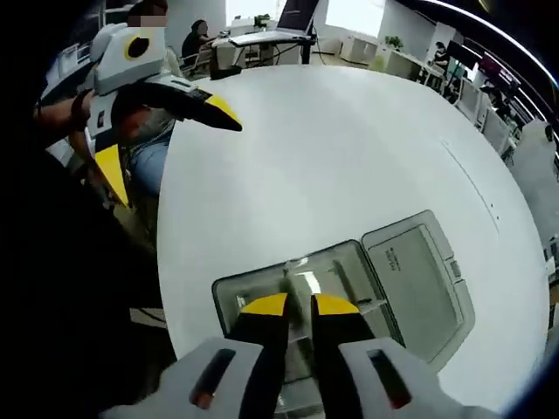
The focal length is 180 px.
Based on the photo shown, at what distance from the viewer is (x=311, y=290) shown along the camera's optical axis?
0.16 m

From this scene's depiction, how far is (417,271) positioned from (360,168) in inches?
6.24

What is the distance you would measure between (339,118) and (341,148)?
9.7 cm

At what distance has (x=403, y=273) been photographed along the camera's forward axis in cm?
14.7

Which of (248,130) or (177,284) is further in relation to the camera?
(248,130)

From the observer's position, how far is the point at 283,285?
0.16m

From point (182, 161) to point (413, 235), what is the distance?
0.32 m

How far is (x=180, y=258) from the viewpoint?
16.8 cm

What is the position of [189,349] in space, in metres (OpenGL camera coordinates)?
(-0.101, -0.132, -0.121)

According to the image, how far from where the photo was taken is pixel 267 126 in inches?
11.21

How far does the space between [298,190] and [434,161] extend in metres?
0.29

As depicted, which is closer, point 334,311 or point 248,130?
point 334,311

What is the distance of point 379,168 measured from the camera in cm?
24.9

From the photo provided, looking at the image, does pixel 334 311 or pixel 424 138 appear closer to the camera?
pixel 334 311

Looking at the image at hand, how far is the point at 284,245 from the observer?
7.22 inches

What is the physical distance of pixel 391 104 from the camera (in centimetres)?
38.9

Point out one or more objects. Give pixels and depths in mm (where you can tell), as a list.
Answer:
- clear box-like guide fixture [262,287]
- divider [289,278]: 164 mm
- white table [332,157]: 252 mm

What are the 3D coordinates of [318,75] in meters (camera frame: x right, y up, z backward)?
(0.077, 0.424, -0.449)
